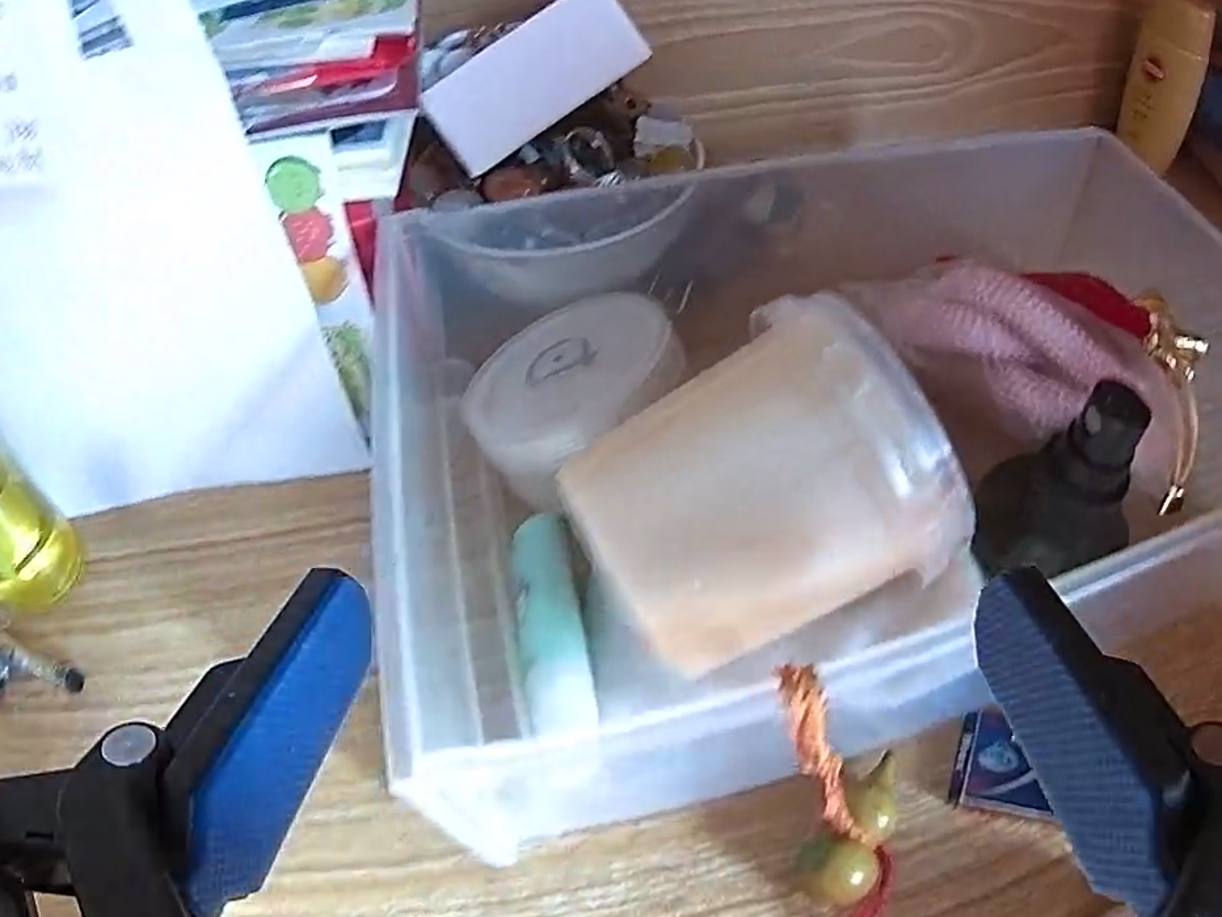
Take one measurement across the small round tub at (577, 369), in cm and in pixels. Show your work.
Physical size ≈ 6.6 cm
Edges: (492, 469), (648, 298)
Size in the image = sqrt((648 - 492)^2 + (469 - 298)^2) = 231 px
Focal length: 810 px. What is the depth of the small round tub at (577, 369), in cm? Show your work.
Depth = focal length * physical size / size in the image = 810 * 6.6 / 231 = 23.1 cm
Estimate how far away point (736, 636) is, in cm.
14.5
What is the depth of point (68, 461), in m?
0.221
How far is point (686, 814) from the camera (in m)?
0.176
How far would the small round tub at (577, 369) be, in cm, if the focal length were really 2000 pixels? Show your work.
Depth = focal length * physical size / size in the image = 2000 * 6.6 / 231 = 57.1 cm
